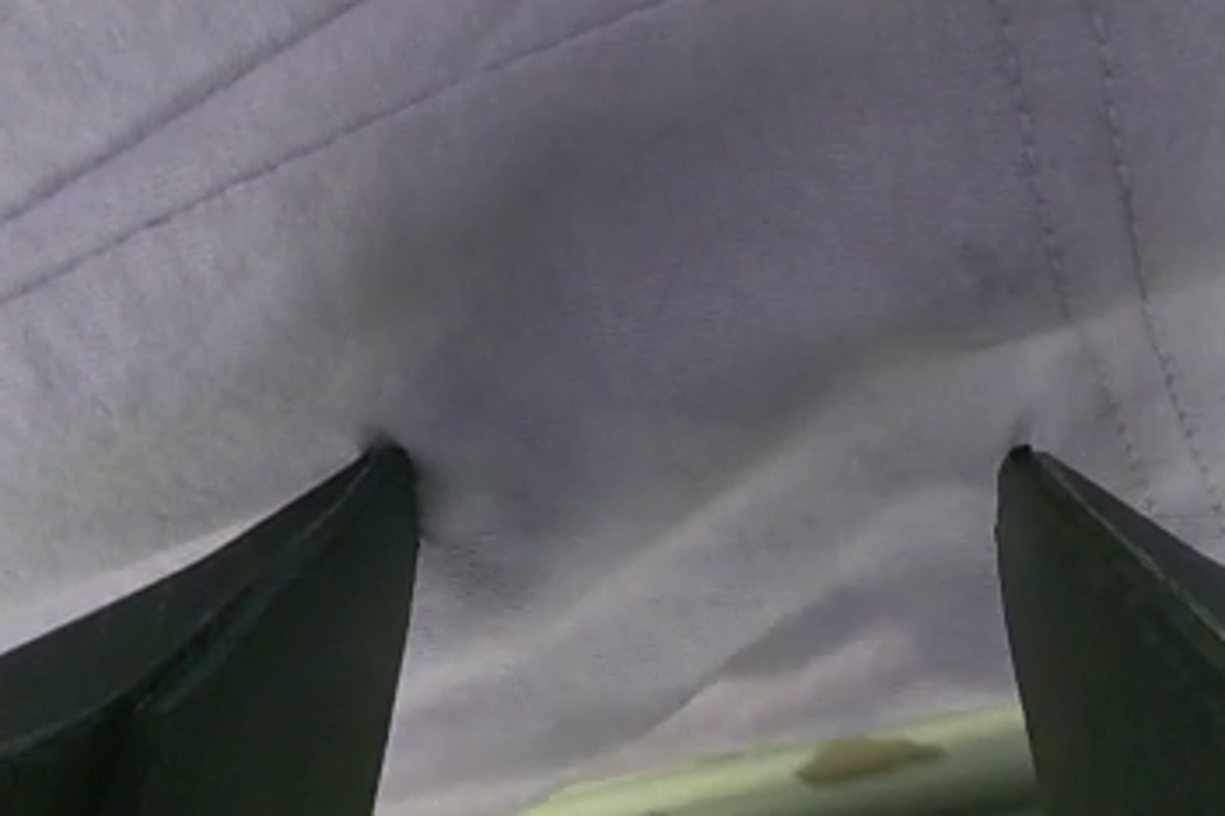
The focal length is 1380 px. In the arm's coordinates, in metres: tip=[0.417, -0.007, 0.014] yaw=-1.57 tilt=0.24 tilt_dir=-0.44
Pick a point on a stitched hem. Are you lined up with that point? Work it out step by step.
Stitched hem: at (1111, 120)
Going straight down, the gripper lands at: (704, 478)
Gap right in the image: about 0.038 m
Gap up in the image: about 0.042 m
Image right, in the arm's axes = (cos(yaw), sin(yaw)) = (cos(-1.57), sin(-1.57)) = (0.001, -1.000)
Image up, in the arm's axes = (-sin(yaw), cos(yaw)) = (1.000, 0.001)
Move = gap right * image right + gap up * image up = 0.038 * (0.001, -1.000) + 0.042 * (1.000, 0.001) = (0.042, -0.038) m
Target = tip + move = (0.417, -0.007) + (0.042, -0.038) = (0.459, -0.045) m
Length of the move = sqrt(0.042^2 + (-0.038)^2) = 0.057 m
Lined up (within 0.02 m)? 0.057 >= 0.02, so no
